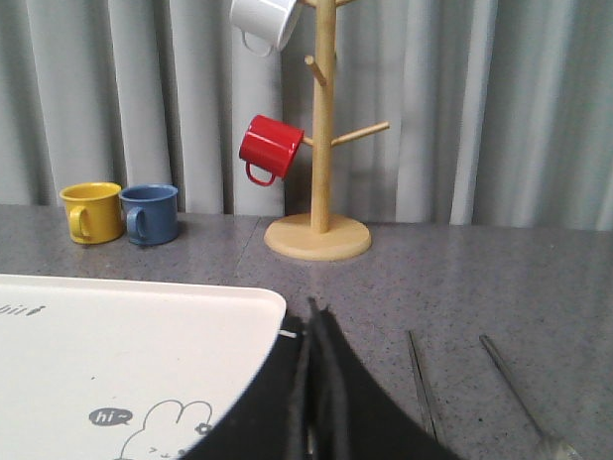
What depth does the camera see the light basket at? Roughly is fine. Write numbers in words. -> not visible
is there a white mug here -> yep
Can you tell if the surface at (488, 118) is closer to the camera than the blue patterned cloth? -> not visible
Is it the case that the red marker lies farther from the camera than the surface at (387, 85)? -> not in view
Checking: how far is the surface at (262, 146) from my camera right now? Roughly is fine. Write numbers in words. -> sixty-two centimetres
